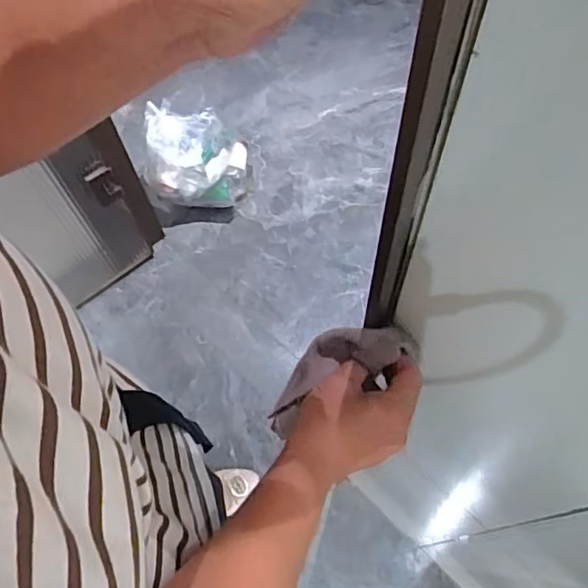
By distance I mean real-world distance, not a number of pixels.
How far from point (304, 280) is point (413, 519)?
59.9cm

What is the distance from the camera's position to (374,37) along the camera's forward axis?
171.1 cm

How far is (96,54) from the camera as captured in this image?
0.200 metres

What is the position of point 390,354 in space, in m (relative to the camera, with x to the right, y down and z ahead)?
(0.074, 0.046, 0.417)

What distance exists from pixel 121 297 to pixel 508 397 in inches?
38.10

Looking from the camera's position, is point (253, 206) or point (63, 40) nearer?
point (63, 40)

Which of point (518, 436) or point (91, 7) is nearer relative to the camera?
point (91, 7)

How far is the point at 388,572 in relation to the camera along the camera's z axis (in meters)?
1.087

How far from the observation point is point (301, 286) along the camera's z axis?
4.481 feet

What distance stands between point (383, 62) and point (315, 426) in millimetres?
1547

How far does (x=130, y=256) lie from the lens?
4.431ft

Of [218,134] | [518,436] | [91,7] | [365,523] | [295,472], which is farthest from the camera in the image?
[218,134]

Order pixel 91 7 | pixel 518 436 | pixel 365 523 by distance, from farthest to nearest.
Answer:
pixel 365 523 > pixel 518 436 > pixel 91 7

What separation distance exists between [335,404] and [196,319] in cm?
98.7

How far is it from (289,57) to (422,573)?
1490 millimetres

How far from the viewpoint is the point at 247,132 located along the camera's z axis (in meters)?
1.592

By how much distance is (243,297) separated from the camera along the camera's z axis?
4.455ft

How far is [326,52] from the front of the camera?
1.701 metres

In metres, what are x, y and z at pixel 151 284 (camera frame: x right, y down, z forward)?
(-0.363, -0.024, 1.388)

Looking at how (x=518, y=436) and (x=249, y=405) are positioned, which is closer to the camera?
(x=518, y=436)

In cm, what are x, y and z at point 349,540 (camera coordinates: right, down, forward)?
(11.5, 50.7, 111.9)

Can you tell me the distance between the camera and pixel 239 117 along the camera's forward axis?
1620 millimetres

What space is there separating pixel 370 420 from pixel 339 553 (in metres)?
0.853
